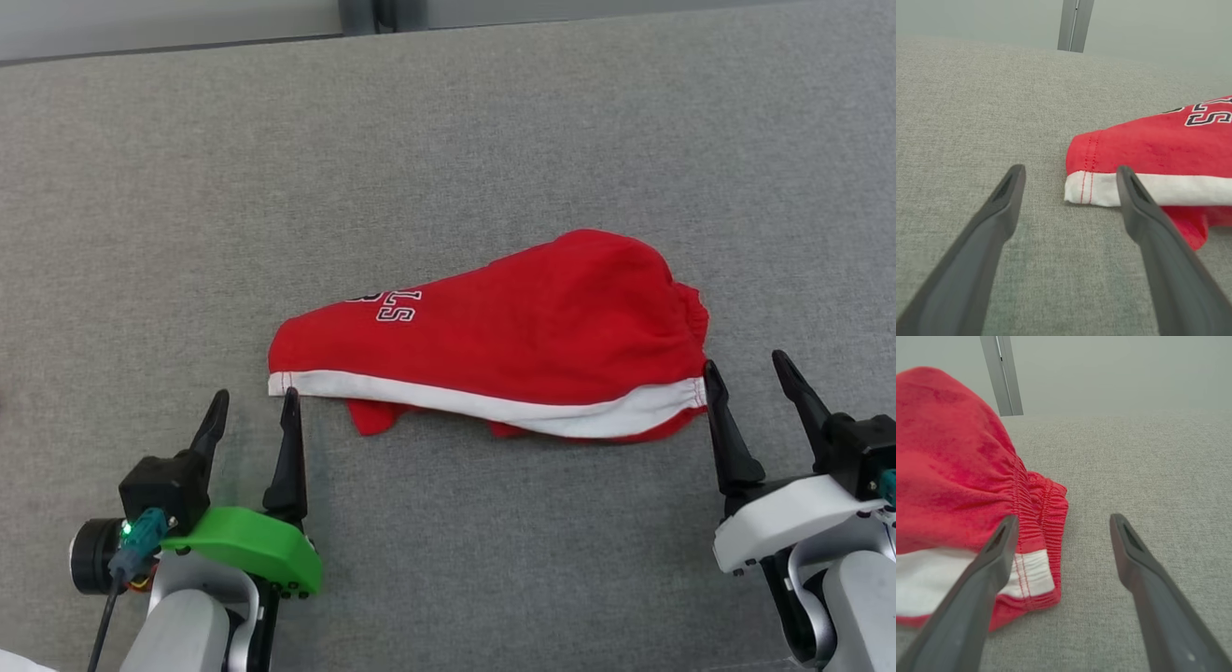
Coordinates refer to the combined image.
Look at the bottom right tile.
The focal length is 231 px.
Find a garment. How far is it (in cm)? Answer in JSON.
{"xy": [897, 485], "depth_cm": 10.9}
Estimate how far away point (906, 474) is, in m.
0.110
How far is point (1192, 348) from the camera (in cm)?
52.1
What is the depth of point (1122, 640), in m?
0.118
